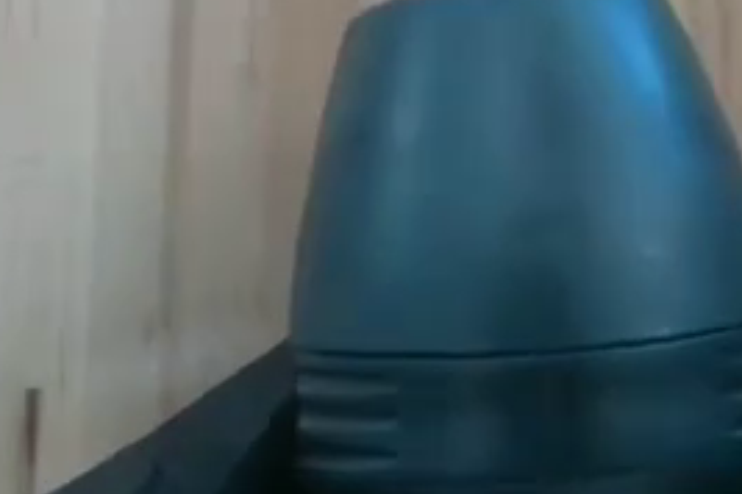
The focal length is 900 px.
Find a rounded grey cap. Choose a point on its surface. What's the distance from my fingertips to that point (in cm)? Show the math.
Where the fingertips would meet: at (536, 370), depth ≈ 11.0 cm
Rounded grey cap: at (532, 181), depth ≈ 7.5 cm
Forward = object depth - fingertip depth = 7.5 - 11.0 = -3.5 cm
Right of the fingertips ≈ -0.4 cm
Down from the fingertips ≈ -2.2 cm
Distance = sqrt(forward^2 + right^2 + down^2) = sqrt((-3.5)^2 + (-0.4)^2 + (-2.2)^2) = 4.2 cm
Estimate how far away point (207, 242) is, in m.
0.104
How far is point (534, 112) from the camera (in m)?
0.077
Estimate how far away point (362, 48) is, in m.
0.086
